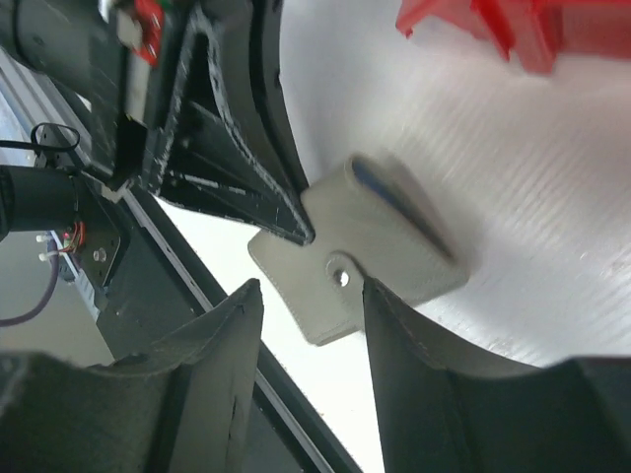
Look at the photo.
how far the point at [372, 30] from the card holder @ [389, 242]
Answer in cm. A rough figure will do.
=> Looks like 12 centimetres.
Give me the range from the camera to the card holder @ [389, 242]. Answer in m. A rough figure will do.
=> It's 0.18 metres away.
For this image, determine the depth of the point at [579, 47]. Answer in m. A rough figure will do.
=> Close to 0.15 metres.
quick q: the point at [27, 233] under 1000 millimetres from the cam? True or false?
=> true
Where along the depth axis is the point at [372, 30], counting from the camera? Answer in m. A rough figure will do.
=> Somewhere near 0.21 metres.
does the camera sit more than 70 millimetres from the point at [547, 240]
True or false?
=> true
